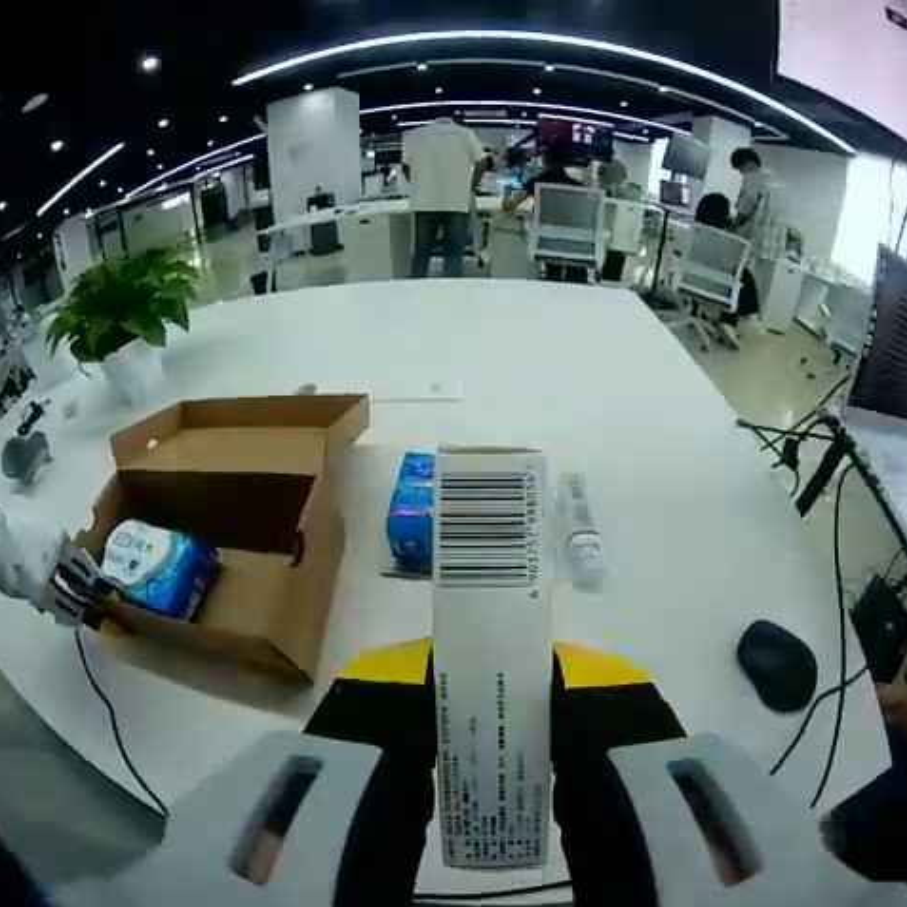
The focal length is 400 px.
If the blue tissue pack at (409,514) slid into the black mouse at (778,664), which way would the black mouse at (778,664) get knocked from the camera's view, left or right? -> right
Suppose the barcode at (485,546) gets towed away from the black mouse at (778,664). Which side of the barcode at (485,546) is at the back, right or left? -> right
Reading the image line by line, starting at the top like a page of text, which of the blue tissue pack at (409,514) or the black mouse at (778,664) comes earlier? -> the blue tissue pack
